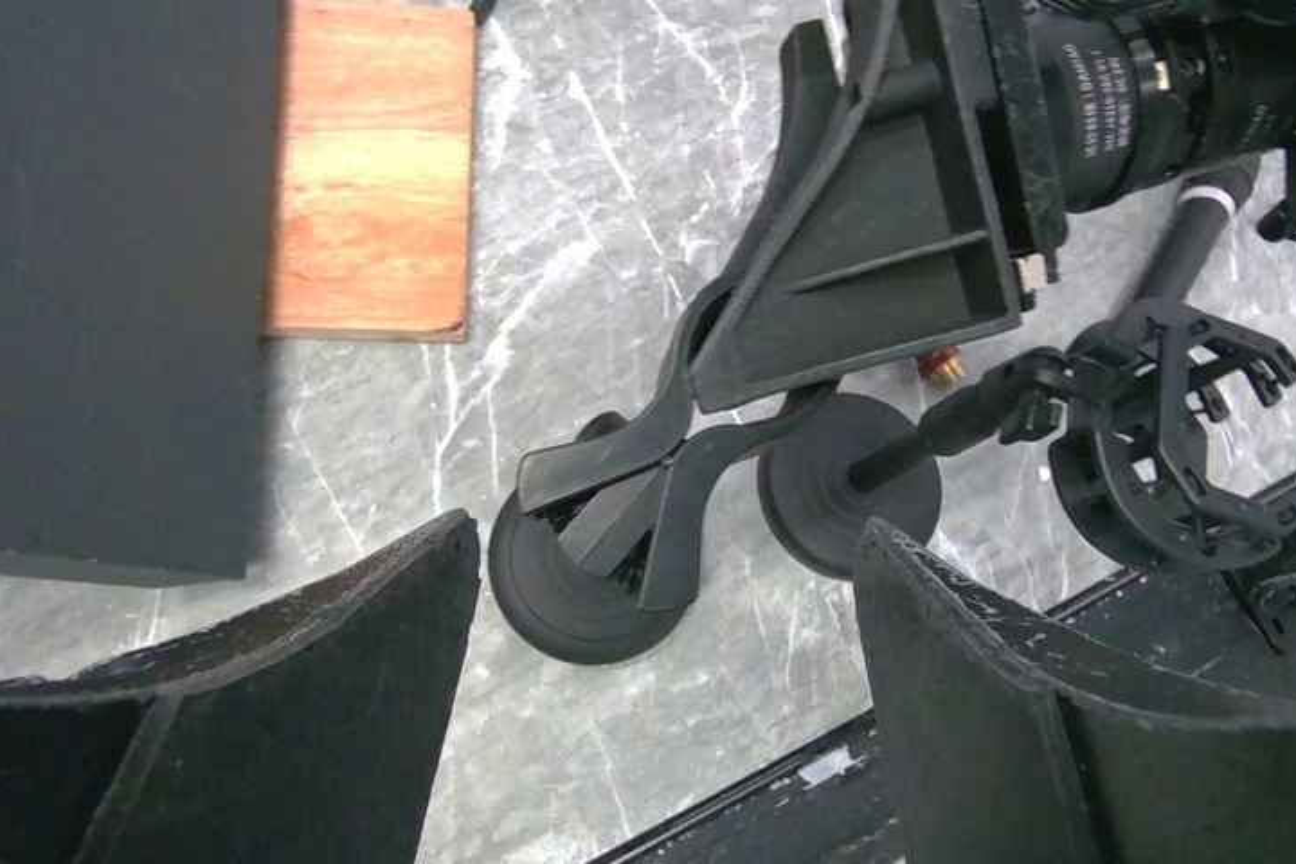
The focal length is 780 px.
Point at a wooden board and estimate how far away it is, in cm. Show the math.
Pixel: (369, 269)
Opposite edges: (282, 167), (469, 173)
Size in pixels = sqrt((469 - 282)^2 + (173 - 167)^2) = 187 px
Real size: about 10.1 cm
Depth = focal length * real size / size in pixels = 780 * 10.1 / 187 = 42.1 cm
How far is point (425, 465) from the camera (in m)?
0.41
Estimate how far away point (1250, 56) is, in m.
0.20
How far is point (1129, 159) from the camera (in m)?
0.21
